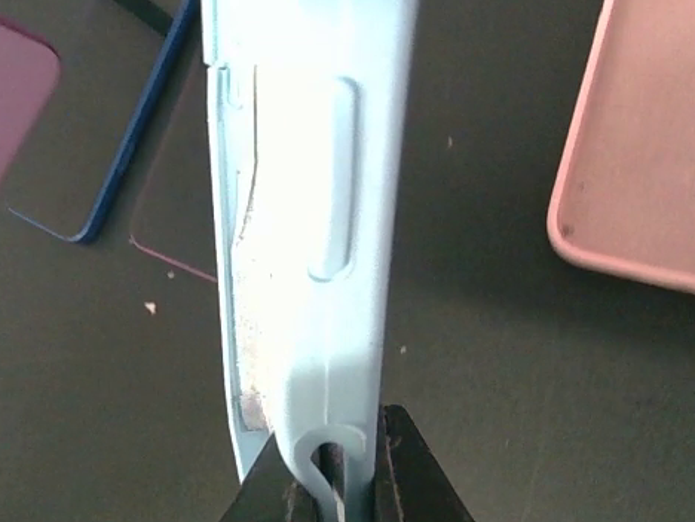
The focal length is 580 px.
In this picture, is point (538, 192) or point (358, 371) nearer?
point (358, 371)

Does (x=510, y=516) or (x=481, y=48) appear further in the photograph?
(x=481, y=48)

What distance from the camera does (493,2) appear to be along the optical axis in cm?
23.7

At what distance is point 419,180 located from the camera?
233mm

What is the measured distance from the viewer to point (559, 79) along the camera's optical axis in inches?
8.69

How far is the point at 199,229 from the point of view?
26.0 centimetres

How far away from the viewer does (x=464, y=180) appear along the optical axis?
0.744ft

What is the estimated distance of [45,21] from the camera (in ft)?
1.123

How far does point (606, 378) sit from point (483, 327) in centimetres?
4.3

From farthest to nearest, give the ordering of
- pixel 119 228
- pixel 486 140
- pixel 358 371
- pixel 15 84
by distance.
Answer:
pixel 119 228 > pixel 486 140 > pixel 15 84 > pixel 358 371

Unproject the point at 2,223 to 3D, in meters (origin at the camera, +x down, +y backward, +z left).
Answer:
(-0.021, -0.319, 0.195)

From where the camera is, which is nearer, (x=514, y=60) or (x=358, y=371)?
(x=358, y=371)

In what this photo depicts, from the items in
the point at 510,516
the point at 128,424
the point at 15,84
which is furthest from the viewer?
the point at 128,424

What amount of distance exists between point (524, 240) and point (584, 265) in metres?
0.023

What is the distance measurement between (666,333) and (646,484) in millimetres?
47

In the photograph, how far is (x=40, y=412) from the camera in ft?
0.921

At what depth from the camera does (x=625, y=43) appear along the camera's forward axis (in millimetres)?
210

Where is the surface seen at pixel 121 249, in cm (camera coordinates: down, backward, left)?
(-0.6, -28.2, 11.2)

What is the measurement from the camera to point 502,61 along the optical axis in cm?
23.0

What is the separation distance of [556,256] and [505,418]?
0.059 m

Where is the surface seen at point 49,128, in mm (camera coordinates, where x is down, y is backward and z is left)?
(-73, -310, 164)

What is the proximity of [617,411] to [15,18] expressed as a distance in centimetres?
39.6

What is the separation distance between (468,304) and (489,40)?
0.353ft
